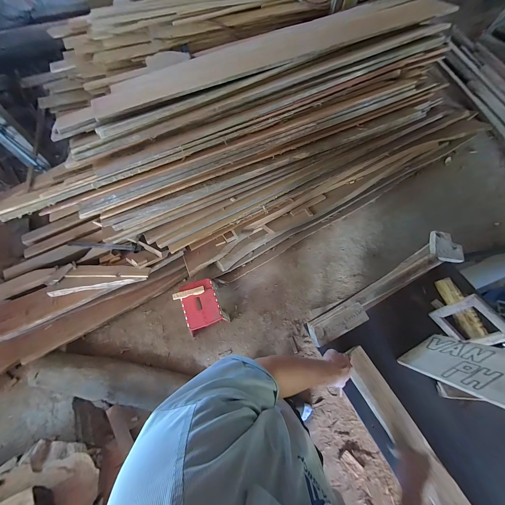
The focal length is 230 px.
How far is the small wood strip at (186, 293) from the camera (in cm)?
135.3
